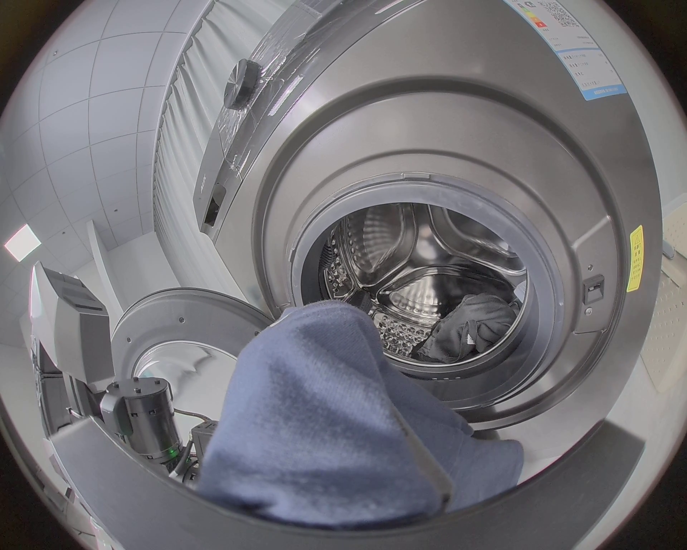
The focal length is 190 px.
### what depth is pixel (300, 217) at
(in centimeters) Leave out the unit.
19.8

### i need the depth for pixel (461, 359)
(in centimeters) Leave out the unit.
26.3

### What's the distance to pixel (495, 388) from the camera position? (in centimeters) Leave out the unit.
16.7

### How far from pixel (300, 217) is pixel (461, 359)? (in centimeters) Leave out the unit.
32.4

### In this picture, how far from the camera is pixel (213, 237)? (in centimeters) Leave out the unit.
32.0

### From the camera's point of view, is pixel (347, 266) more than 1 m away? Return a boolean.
false

